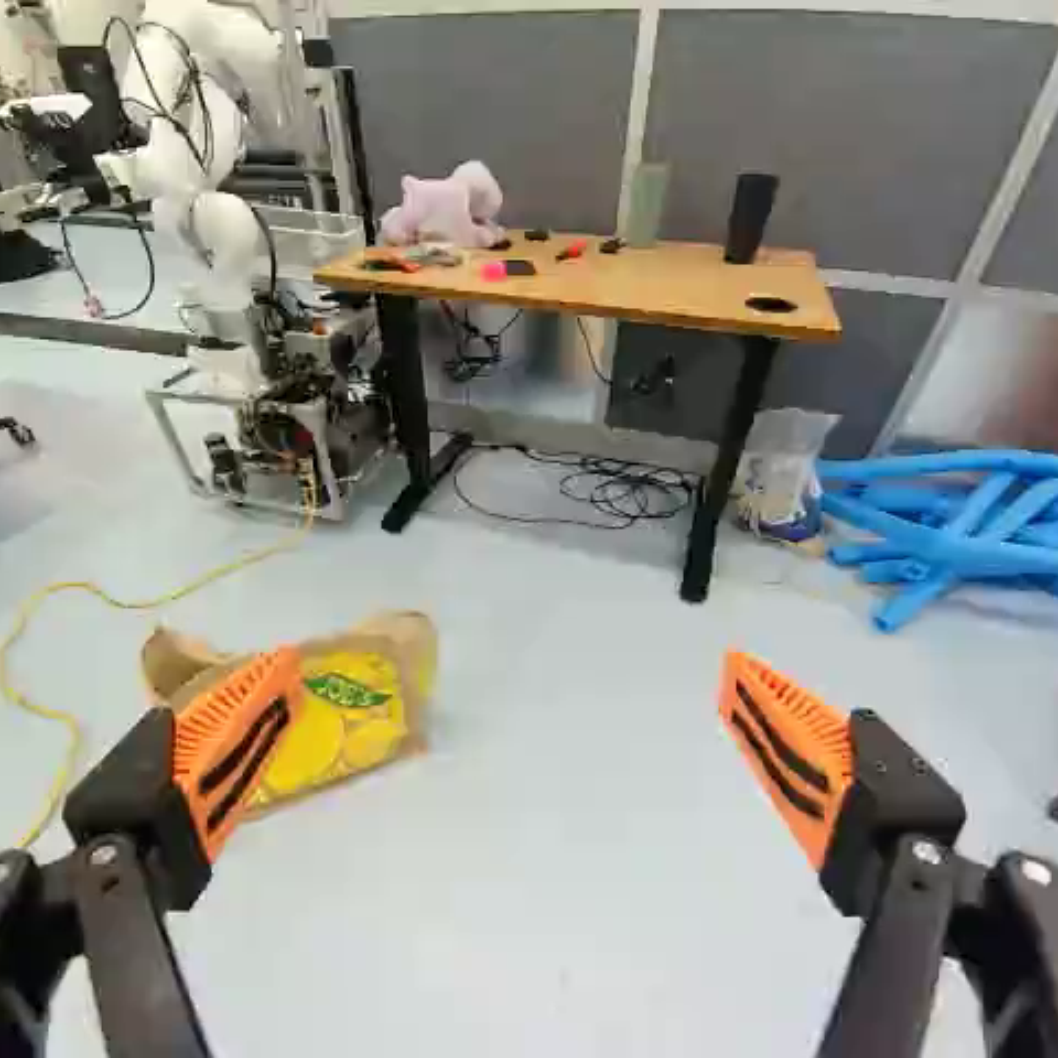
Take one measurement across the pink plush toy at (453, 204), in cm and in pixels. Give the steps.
Real span ≈ 23.6 cm
Edge pixels: (402, 204), (501, 204)
Apparent span = 501 - 402 = 99 px
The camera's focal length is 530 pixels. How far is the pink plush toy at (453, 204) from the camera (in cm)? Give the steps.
Depth = focal length × real span / apparent span = 530 × 23.6 / 99 = 126.3 cm
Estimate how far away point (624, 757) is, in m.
1.036
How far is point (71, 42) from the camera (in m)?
4.993
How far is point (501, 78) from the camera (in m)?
1.265
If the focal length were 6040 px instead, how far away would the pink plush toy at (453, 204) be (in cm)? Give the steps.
Depth = focal length × real span / apparent span = 6040 × 23.6 / 99 = 1439.8 cm
